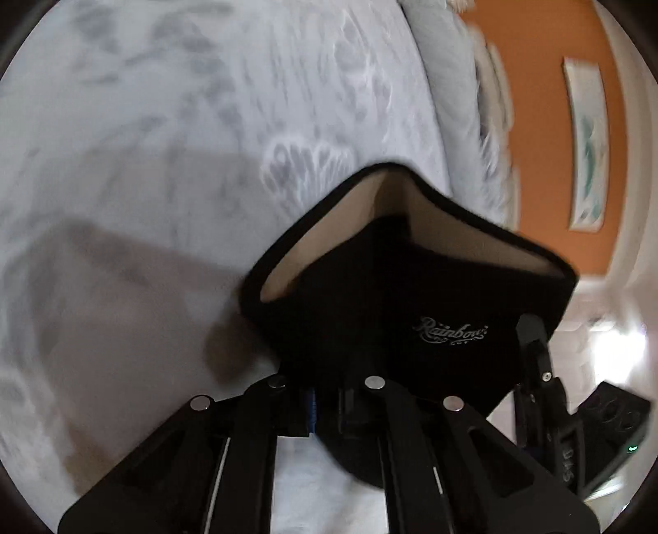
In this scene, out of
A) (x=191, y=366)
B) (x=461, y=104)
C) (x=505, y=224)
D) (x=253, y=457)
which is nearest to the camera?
(x=253, y=457)

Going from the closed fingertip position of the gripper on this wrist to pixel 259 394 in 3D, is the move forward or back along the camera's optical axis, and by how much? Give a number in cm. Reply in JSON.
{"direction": "back", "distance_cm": 5.6}

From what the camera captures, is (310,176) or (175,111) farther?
(310,176)

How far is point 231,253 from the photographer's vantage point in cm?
8.7

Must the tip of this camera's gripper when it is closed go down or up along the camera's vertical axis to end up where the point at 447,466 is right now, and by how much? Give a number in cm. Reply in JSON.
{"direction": "down", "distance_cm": 2.2}

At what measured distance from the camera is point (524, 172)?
1430 millimetres

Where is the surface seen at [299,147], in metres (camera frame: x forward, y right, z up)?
(0.115, -0.014, 0.059)

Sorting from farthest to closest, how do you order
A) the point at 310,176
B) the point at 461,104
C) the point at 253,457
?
the point at 461,104, the point at 310,176, the point at 253,457

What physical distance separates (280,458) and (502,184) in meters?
2.002

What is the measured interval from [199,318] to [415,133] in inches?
15.72

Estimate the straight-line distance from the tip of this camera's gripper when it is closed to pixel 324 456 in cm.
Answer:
10.5

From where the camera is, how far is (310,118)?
0.120m

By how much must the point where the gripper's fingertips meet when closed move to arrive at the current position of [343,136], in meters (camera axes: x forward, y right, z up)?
(0.020, 0.011, 0.120)

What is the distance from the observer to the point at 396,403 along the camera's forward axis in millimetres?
70

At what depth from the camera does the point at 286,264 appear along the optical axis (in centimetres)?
10.6

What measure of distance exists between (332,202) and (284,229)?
0.038m

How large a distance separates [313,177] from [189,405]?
0.384 ft

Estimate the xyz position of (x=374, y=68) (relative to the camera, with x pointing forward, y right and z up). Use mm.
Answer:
(203, 50, 210)

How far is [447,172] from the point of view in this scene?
76.7 cm

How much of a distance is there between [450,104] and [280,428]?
905 millimetres

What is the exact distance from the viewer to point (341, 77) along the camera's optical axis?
0.146 m

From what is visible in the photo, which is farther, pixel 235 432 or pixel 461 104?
pixel 461 104

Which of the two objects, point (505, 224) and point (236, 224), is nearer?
point (236, 224)

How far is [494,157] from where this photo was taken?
1.048 meters

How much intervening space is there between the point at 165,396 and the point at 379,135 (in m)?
0.240

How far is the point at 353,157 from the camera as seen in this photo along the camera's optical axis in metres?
0.164

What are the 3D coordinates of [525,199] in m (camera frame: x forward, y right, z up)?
(1.562, 1.631, 0.555)
